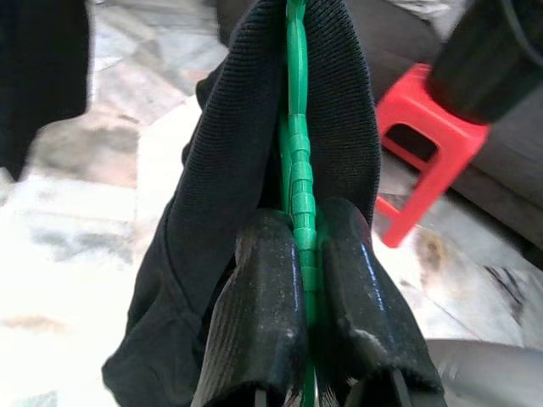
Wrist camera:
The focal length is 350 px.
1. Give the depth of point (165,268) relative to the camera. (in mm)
167 mm
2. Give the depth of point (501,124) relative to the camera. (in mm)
946 mm
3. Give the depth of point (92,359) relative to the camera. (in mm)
705 mm
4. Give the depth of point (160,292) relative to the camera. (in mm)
184 mm
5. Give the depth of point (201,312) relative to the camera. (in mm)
178 mm
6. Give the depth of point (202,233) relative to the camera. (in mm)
139 mm
